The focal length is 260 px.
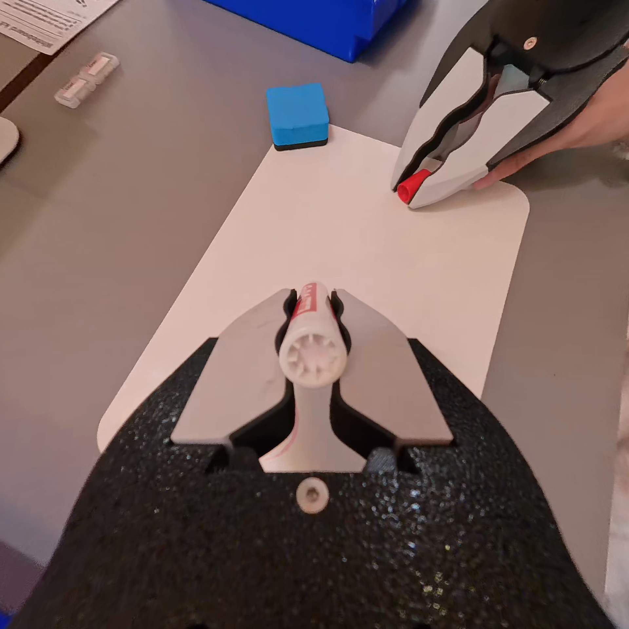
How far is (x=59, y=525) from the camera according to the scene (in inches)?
6.41

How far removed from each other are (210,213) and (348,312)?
0.586 ft

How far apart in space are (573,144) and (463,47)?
4.10 inches

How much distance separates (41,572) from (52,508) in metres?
0.032

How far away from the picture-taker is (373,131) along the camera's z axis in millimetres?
250

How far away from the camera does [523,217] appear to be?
22.4 cm

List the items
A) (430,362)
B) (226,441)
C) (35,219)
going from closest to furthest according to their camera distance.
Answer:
(226,441)
(430,362)
(35,219)

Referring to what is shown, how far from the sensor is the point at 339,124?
253 mm

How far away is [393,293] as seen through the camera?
0.205 m

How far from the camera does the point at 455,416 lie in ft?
0.220

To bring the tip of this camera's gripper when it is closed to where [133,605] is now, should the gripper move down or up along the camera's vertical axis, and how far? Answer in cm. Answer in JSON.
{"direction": "down", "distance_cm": 5.2}

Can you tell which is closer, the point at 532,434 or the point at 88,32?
the point at 532,434

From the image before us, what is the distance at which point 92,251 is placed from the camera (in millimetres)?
216

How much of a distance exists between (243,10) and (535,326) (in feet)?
1.404

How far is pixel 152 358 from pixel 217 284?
0.071 m

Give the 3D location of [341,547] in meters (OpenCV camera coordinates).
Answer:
(0.004, 0.038, 0.043)

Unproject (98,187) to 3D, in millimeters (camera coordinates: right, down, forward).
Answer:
(-191, -113, 233)

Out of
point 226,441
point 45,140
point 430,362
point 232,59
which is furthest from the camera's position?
point 232,59

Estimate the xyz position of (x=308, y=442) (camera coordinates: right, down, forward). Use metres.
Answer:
(-0.004, 0.085, 0.175)

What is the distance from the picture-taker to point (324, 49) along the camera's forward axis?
276 millimetres

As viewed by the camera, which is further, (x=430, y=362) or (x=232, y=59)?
(x=232, y=59)

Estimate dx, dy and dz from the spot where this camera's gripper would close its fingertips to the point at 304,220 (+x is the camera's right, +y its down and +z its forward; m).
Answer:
(-0.008, -0.069, 0.080)

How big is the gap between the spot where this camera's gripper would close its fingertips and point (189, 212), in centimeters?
15.5

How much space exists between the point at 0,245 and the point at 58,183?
0.070 meters

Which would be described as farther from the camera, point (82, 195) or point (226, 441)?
point (82, 195)

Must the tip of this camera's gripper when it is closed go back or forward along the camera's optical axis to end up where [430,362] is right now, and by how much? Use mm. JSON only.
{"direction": "back", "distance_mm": 60}

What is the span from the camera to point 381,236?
0.717 feet
